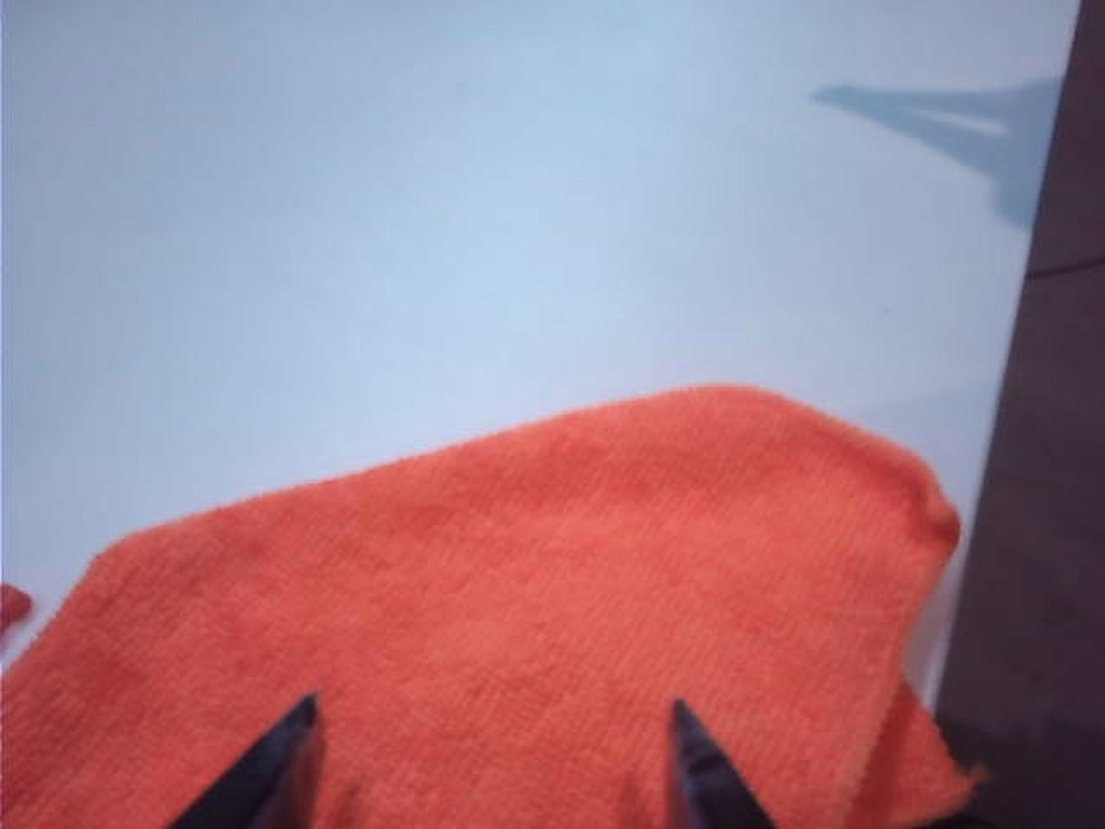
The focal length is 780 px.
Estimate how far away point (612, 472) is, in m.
0.187
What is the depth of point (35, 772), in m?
0.145
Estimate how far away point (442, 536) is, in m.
0.178
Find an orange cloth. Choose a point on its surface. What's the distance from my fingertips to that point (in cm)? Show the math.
Where the fingertips would meet: at (490, 730), depth ≈ 9.5 cm
Orange cloth: at (496, 605), depth ≈ 16.7 cm
Ahead = object depth − fingertip depth = 16.7 − 9.5 = 7.2 cm
Right of the fingertips ≈ -0.6 cm
Down from the fingertips ≈ 0.2 cm
Total distance = √(ahead² + right² + down²) = √(7.2² + (-0.6)² + 0.2²) = 7.2 cm
